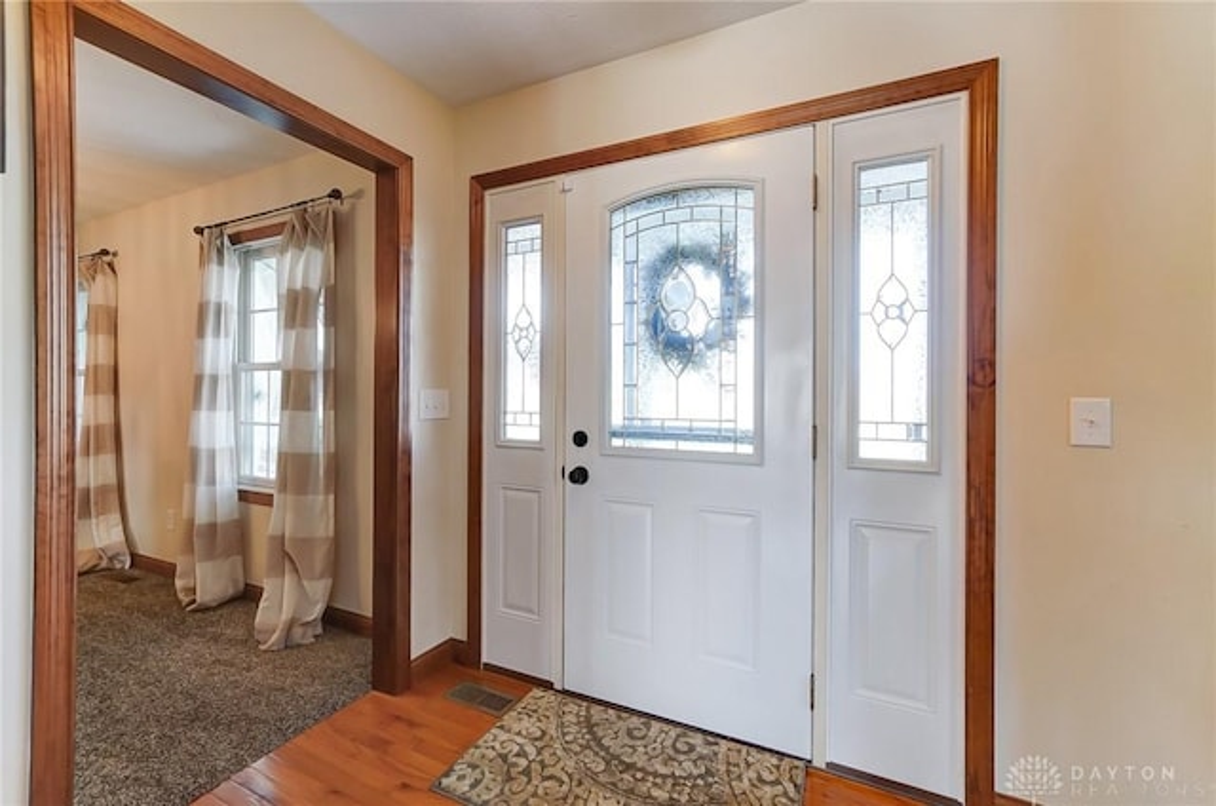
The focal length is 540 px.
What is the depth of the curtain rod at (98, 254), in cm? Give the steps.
Opposite edges: (78, 255), (118, 253)
Actual size ~ 27.5 cm
Size in the image = sqrt((118 - 78)**2 + (255 - 253)**2) = 40 px
Distance from the camera = focal length * actual size / size in the image = 540 * 27.5 / 40 = 371.2 cm
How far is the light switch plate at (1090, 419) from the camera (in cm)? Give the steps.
Opposite edges: (1090, 397), (1090, 447)
Actual size ~ 13.3 cm
Size in the image = 447 - 397 = 50 px
Distance from the camera = focal length * actual size / size in the image = 540 * 13.3 / 50 = 143.6 cm
